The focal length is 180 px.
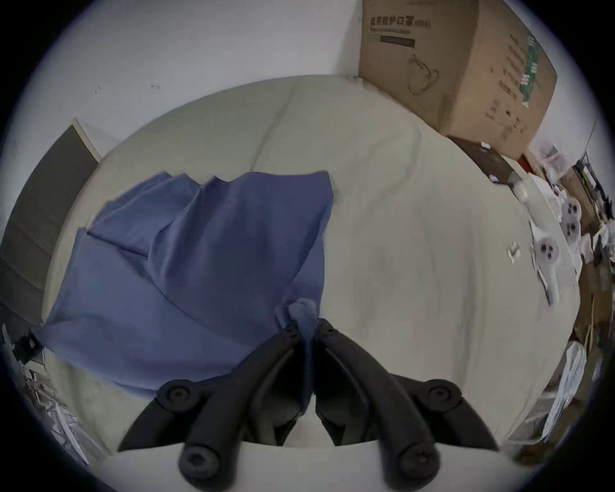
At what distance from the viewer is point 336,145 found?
0.812ft

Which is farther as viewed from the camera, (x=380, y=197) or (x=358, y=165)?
(x=358, y=165)

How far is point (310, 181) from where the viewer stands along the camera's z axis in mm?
209

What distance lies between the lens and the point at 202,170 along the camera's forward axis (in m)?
0.24

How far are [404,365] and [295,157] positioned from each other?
270 millimetres

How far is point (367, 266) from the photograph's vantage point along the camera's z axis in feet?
0.52

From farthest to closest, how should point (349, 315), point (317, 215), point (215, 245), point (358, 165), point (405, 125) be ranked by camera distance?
point (405, 125), point (358, 165), point (317, 215), point (215, 245), point (349, 315)

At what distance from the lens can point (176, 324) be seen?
132 mm

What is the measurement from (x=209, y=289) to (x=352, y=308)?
0.420 ft

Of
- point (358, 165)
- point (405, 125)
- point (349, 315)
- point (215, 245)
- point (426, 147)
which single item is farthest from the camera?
point (405, 125)

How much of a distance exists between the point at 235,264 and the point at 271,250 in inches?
1.45

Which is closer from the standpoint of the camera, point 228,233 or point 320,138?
point 228,233

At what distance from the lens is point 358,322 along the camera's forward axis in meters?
0.14

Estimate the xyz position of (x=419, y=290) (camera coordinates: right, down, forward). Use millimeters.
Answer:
(103, 41, 145)

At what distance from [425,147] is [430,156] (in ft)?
0.10

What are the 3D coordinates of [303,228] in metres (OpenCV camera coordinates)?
(-0.004, -0.018, 0.179)

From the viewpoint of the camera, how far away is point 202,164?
9.72 inches

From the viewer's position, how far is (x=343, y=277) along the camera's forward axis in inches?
6.12

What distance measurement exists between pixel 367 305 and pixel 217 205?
18.7 centimetres

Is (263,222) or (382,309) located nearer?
(382,309)

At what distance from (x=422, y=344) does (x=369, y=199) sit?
0.522 feet

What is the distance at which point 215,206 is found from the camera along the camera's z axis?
187 mm

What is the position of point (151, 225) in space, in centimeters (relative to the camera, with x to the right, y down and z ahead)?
(-20.0, -2.7, 17.6)
